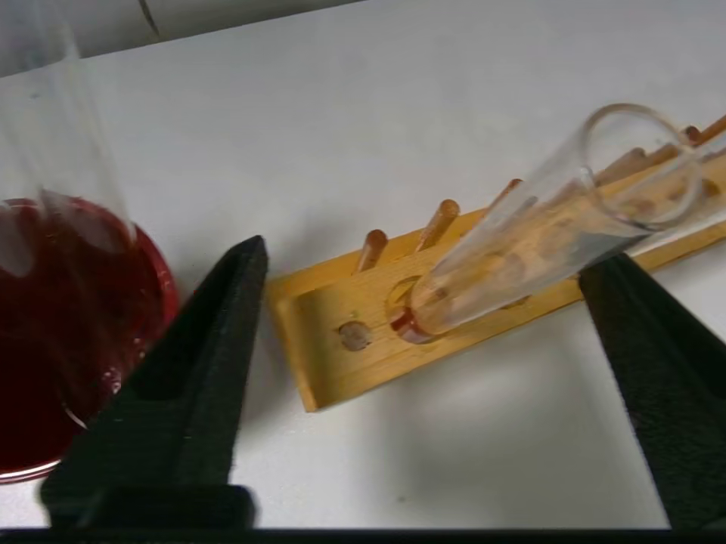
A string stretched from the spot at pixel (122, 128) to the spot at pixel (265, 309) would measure 12.4 centimeters.
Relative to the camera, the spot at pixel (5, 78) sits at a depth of 26.3 centimeters.
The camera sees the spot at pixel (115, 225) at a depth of 15.0 centimeters.
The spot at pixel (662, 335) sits 8.8 centimeters from the camera.
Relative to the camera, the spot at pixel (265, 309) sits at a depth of 23.9 centimeters.
